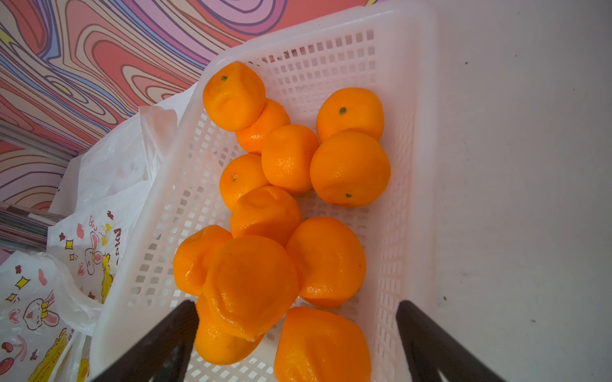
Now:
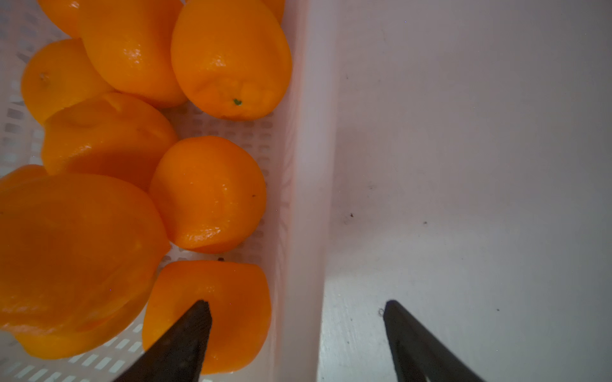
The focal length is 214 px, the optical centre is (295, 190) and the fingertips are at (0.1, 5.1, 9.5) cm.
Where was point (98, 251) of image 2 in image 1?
[268, 287]
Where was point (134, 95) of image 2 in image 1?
[280, 187]
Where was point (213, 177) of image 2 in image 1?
[331, 247]
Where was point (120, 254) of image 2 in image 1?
[277, 291]
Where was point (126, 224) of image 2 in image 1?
[281, 272]
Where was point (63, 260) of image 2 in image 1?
[253, 289]
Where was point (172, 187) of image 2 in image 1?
[305, 251]
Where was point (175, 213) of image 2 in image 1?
[304, 270]
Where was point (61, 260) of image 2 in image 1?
[252, 288]
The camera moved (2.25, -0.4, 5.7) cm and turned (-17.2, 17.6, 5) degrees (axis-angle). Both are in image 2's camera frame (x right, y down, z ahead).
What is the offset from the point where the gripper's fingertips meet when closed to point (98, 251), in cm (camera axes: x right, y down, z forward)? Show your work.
Match in image 1: (268, 287)
Lens distortion: small
Corrected for the turn = (268, 287) rotated by (17.2, -17.6, -5) degrees = (208, 226)
Parallax in x = 208 - 98 = 110 px
Pixels from centre = 208 - 295 = -87 px
Depth = (focal length * move right - pixels from centre * move ahead) / parallax = (214 * 2.25 - (-87) * 5.7) / 110 = (481.5 - (-495.9)) / 110 = 977.4 / 110 = 8.9 cm
Right of the camera = (x - centre x) * depth / focal length = (98 - 295) * 8.9 / 214 = -8.2 cm
Down from the camera = (y - centre y) * depth / focal length = (251 - 190) * 8.9 / 214 = 2.5 cm
Offset = (right, down, depth) - fingertips = (-8.2, 2.5, 8.9) - (0.1, 5.1, 9.5) = (-8.3, -2.6, -0.6) cm
Between the fingers? no
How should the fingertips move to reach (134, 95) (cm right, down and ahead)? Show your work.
Match in image 1: (280, 187)
Lens distortion: small
Corrected for the turn = (280, 187) rotated by (17.2, -17.6, -5) degrees = (204, 122)
Parallax in x = 204 - 134 = 70 px
Pixels from centre = 204 - 295 = -91 px
Depth = (focal length * move right - pixels from centre * move ahead) / parallax = (214 * 2.25 - (-91) * 5.7) / 70 = (481.5 - (-518.7)) / 70 = 1000.2 / 70 = 14.3 cm
Right of the camera: about -10.8 cm
Down from the camera: about -5.9 cm
Offset = (right, down, depth) - fingertips = (-10.8, -5.9, 14.3) - (0.1, 5.1, 9.5) = (-10.9, -11.0, 4.8) cm
Between the fingers? no
